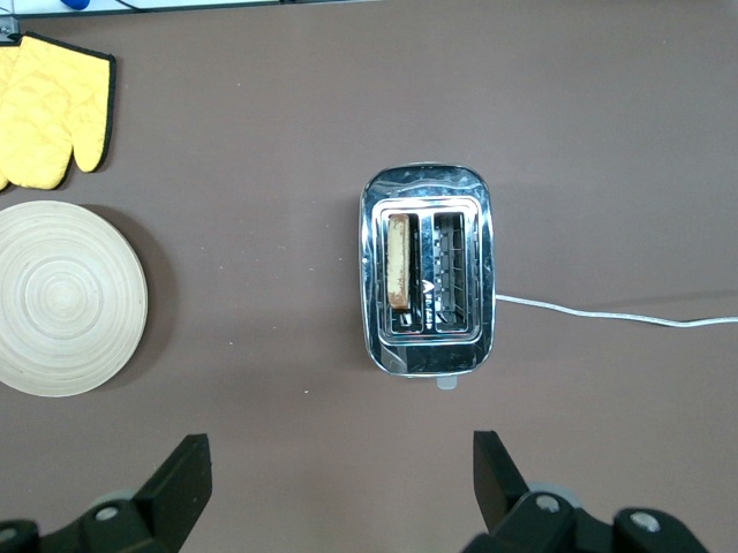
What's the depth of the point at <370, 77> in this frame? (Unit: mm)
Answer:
Roughly 680mm.
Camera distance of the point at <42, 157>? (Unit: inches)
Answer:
The depth is 26.9in.
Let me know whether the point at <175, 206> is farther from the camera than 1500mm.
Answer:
No.
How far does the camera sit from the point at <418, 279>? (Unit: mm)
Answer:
It's roughly 527mm from the lens.
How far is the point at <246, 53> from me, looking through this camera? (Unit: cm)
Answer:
68.2cm, roughly.
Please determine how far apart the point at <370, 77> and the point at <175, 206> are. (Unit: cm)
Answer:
Approximately 36.4cm.
